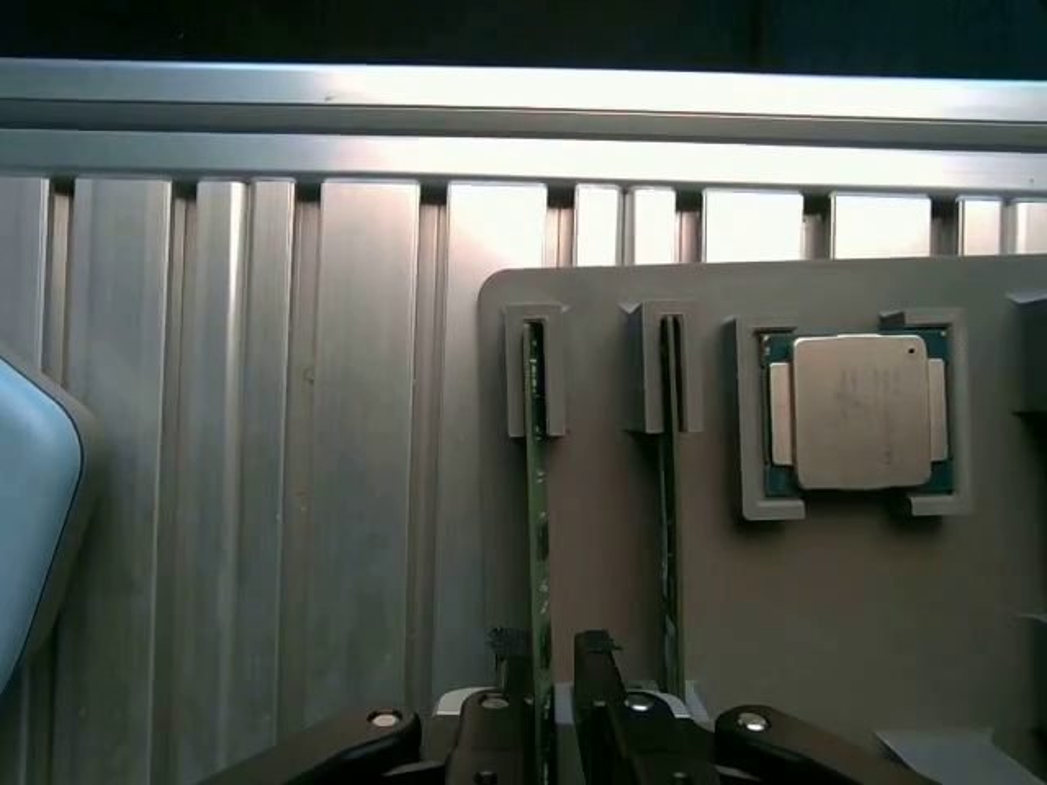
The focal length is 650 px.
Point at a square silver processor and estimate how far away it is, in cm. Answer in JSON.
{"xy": [859, 385], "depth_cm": 17.7}
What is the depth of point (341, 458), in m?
0.199
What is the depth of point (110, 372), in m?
0.201
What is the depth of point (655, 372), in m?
0.170
